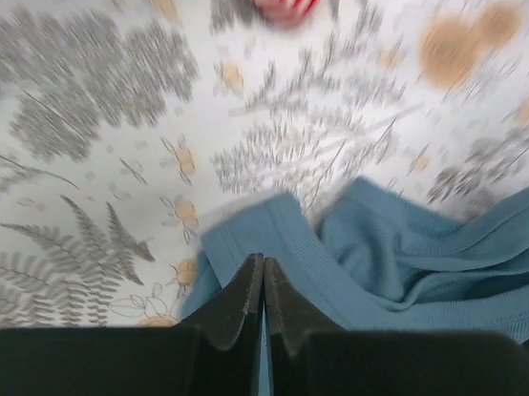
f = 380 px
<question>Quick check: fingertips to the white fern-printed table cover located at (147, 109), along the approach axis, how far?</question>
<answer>4.9 inches</answer>
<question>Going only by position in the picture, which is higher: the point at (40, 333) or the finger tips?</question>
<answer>the finger tips</answer>
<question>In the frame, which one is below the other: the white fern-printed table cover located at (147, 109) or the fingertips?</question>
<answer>the fingertips</answer>
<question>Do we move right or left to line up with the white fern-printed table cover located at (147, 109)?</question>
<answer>left</answer>
